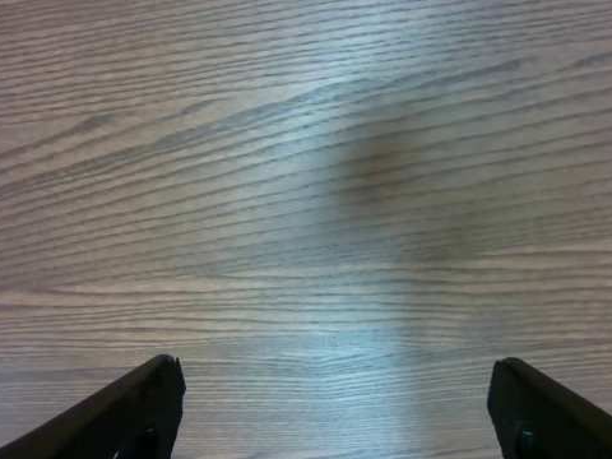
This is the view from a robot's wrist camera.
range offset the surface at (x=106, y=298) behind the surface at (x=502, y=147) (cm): 7.8
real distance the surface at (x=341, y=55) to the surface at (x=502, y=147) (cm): 11.4
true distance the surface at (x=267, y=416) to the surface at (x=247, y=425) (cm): 2.0
